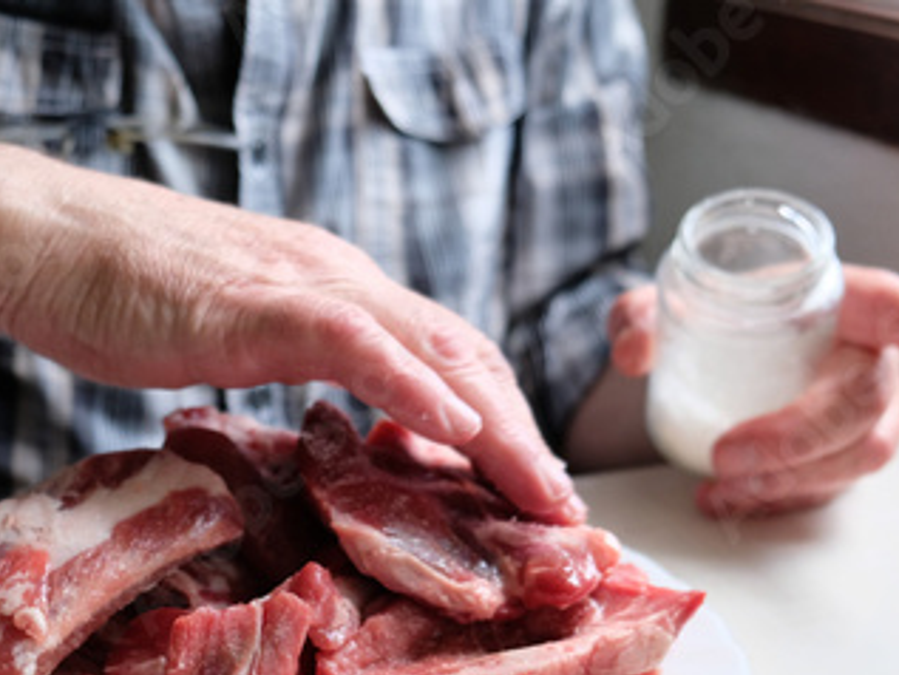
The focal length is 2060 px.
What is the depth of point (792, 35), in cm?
100.2
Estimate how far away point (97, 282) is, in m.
0.627
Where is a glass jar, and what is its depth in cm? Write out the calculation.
Location: (738, 319)
Edges: (679, 466), (789, 197)
Size in pixels = √((789 - 679)² + (466 - 197)²) = 291 px
Real size ≈ 10.5 cm
Distance from the camera = focal length · real size / size in pixels = 2060 · 10.5 / 291 = 74.3 cm
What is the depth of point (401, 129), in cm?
87.5
